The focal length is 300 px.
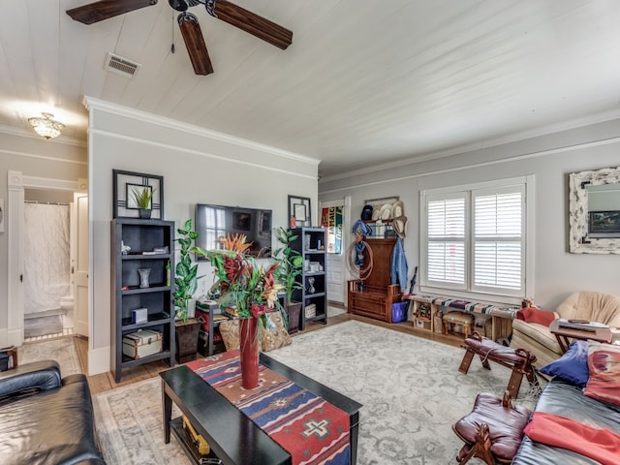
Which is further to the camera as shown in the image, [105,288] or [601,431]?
[105,288]

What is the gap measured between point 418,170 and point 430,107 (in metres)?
2.14

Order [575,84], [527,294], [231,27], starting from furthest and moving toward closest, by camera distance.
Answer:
1. [527,294]
2. [575,84]
3. [231,27]

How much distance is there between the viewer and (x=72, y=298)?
4.95 meters

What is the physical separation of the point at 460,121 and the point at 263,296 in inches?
132

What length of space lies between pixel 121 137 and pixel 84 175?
163 cm

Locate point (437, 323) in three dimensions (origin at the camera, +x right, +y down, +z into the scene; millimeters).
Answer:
(2021, 1437, 4688)

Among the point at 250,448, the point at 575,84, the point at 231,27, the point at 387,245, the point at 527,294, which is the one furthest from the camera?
the point at 387,245

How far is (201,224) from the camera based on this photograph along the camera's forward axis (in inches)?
153

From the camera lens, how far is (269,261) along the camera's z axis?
4.75 meters

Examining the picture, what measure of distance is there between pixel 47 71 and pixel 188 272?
2322 millimetres

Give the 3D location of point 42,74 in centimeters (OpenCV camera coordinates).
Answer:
(-236, -139, 260)

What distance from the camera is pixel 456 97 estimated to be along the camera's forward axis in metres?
3.01

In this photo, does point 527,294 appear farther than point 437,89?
Yes

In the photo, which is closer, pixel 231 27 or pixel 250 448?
pixel 250 448

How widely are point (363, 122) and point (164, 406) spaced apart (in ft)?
11.4

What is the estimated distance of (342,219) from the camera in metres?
6.51

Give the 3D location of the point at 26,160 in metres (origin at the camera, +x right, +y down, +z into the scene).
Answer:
(-3.80, -0.97, 3.96)

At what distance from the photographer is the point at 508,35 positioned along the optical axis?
2.07 m

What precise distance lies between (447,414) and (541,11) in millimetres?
2930

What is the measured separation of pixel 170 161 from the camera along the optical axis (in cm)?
373

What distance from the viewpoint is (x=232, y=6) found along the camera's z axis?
58.3 inches

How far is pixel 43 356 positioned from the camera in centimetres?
360
